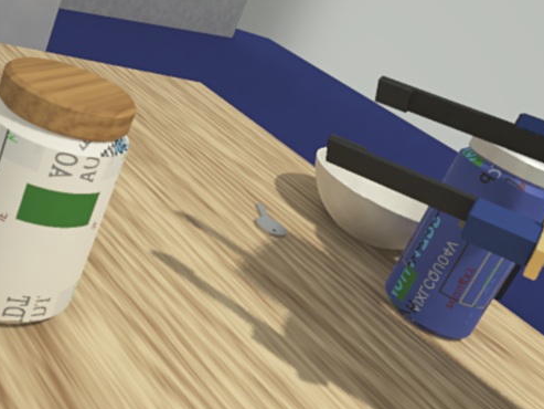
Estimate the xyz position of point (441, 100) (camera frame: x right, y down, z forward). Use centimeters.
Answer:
(9.8, -6.0, 35.0)

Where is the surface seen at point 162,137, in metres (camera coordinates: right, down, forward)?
(-0.107, -0.066, 0.608)

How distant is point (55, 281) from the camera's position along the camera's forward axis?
291mm

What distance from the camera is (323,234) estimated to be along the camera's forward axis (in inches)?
22.02

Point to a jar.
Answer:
(452,268)

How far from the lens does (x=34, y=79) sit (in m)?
0.260

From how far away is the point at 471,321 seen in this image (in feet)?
1.533

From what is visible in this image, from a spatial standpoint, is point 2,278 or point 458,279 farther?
point 458,279

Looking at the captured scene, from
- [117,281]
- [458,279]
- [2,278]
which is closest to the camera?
[2,278]

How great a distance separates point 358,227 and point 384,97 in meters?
0.207

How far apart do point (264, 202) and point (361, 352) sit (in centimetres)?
20.0

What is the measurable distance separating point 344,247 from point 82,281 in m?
0.268

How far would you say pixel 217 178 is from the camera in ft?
1.881

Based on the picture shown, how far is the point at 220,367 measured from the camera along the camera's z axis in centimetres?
33.3

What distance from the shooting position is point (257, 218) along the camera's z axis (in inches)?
20.51

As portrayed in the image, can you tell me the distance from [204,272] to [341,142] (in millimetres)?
144

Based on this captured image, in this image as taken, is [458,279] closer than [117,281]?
No

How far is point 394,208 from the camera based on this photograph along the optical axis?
65.6 centimetres

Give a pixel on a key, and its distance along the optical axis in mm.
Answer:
(268,223), 520 mm
